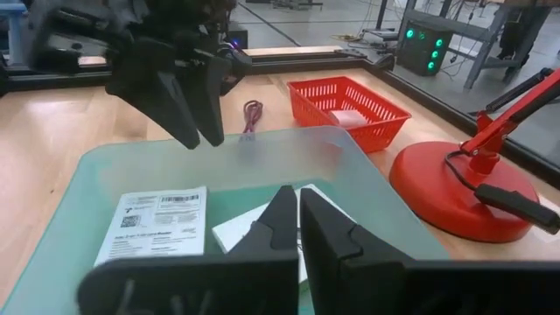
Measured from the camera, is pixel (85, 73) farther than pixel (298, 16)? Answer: nope
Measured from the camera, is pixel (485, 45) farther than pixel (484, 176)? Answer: yep
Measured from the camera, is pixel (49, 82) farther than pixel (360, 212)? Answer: yep
